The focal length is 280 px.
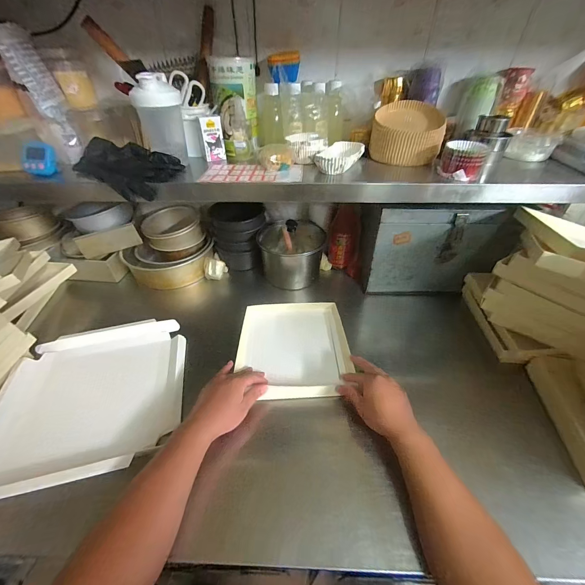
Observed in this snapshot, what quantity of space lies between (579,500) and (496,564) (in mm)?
219

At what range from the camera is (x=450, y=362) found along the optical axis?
0.693 meters

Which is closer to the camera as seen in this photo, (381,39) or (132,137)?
(381,39)

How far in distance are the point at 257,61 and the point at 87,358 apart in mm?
768

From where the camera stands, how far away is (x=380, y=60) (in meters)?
0.644

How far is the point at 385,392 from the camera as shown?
1.530 feet

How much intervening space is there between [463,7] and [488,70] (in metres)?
0.139

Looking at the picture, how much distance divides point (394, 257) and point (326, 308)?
0.211m

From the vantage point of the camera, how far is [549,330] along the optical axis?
1.659ft

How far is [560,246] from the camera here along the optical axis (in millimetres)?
464

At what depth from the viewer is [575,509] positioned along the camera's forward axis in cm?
41.1

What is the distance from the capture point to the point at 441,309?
0.755 m

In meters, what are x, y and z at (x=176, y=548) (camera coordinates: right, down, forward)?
(-0.166, 0.366, 0.402)

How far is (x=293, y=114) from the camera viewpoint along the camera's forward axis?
0.645 m

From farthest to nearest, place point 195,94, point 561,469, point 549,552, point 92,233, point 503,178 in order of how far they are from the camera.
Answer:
1. point 92,233
2. point 503,178
3. point 195,94
4. point 561,469
5. point 549,552

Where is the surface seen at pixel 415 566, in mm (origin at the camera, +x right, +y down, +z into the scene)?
(162, 360, 370)

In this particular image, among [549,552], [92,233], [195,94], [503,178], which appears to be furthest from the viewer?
[92,233]

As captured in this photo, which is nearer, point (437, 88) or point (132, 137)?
point (437, 88)

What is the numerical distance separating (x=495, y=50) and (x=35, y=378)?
47.39 inches

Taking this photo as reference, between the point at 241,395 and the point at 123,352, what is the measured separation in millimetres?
332

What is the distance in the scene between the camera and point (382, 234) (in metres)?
0.654

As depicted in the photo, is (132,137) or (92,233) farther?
(92,233)

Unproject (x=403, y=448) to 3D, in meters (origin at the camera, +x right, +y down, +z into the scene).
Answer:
(0.165, 0.231, 0.416)
